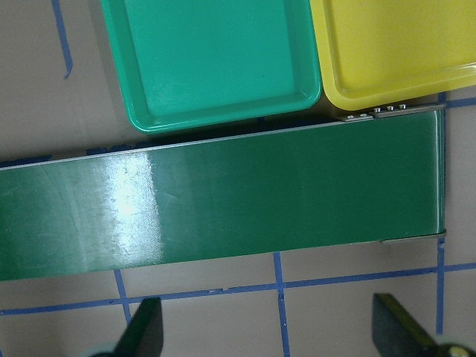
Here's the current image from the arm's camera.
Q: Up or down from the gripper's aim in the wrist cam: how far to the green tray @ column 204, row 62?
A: I'd say 0.175 m up.
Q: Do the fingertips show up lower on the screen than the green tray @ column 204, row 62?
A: Yes.
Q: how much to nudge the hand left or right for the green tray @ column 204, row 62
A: For the green tray @ column 204, row 62: 0.059 m to the left.
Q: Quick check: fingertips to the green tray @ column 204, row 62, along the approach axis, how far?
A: Approximately 0.309 m.
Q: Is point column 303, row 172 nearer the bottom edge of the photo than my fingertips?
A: No.
